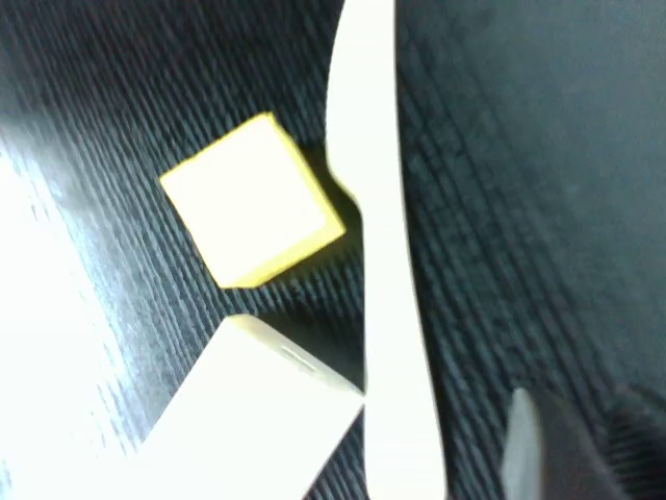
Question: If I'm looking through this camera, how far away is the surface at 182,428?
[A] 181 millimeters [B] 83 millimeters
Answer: A

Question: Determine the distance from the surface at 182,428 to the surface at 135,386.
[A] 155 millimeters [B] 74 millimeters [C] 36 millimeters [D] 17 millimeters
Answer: C

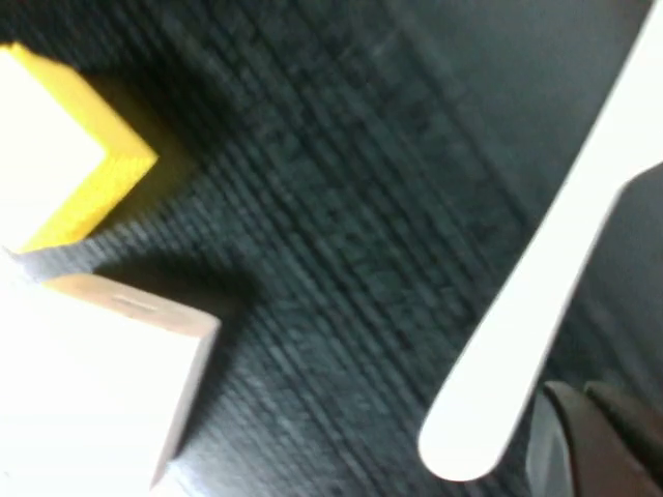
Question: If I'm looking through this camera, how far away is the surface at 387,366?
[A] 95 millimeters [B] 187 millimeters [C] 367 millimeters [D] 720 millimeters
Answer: B

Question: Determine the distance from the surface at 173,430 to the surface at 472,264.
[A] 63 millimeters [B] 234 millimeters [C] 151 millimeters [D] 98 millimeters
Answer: D

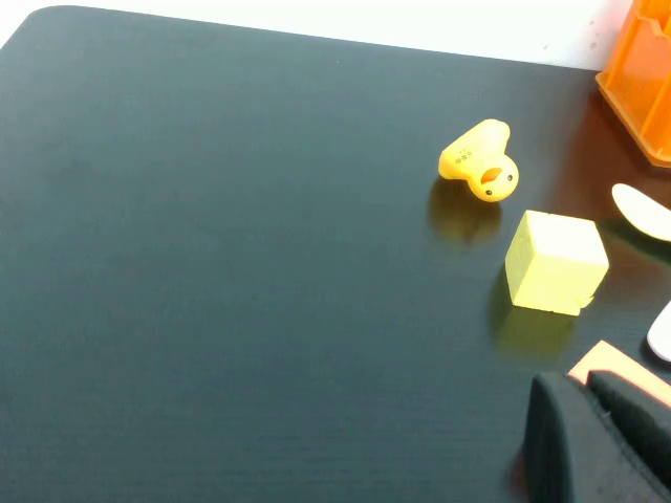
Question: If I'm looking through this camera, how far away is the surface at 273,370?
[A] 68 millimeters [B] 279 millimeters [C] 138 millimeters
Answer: B

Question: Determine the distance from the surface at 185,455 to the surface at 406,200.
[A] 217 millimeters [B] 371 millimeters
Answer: A

